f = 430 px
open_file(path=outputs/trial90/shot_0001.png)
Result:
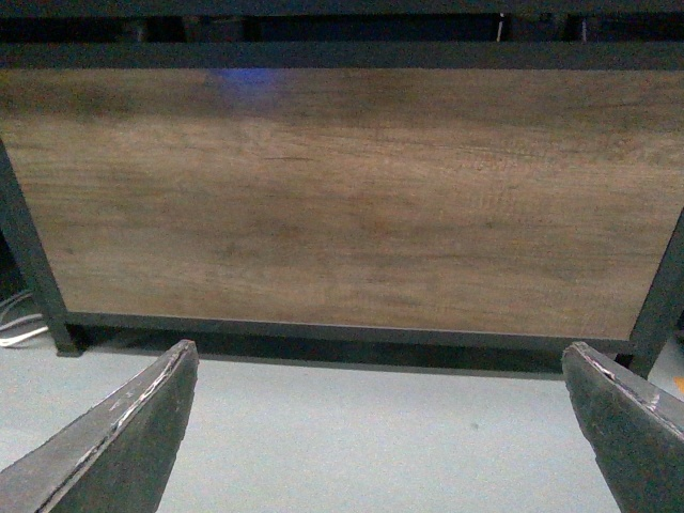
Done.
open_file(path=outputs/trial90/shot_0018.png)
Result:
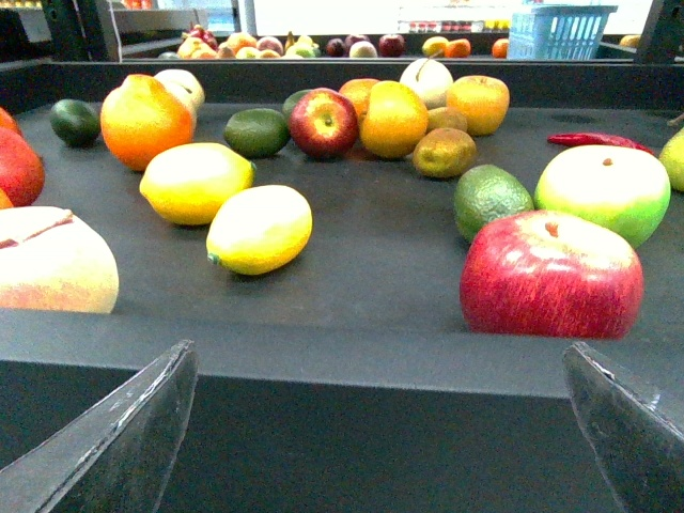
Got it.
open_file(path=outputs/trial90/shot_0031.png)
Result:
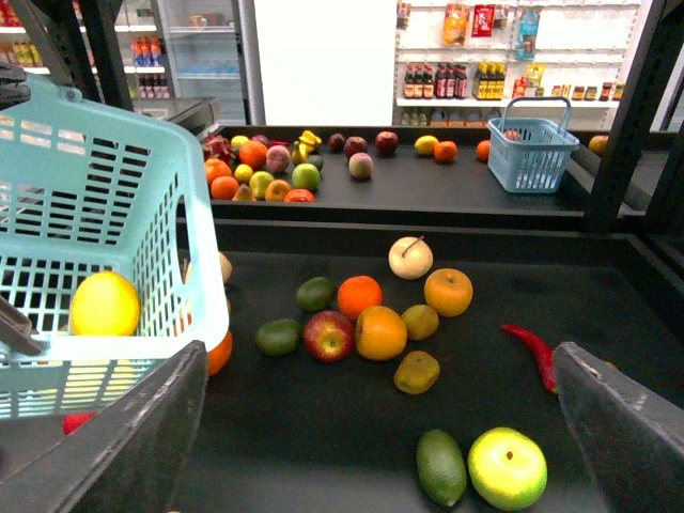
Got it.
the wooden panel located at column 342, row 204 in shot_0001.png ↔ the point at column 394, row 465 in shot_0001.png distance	39 cm.
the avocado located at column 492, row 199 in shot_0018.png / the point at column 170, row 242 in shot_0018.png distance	25 cm.
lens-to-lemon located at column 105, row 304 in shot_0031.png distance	45 cm.
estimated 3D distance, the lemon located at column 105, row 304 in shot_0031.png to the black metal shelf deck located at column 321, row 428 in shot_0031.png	32 cm.
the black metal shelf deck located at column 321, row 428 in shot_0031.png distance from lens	58 cm.
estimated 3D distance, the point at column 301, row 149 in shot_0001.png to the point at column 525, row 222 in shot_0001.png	31 cm.
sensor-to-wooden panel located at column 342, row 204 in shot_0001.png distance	57 cm.
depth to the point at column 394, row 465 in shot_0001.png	62 cm.
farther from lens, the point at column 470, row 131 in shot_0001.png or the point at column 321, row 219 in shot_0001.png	The point at column 321, row 219 in shot_0001.png.
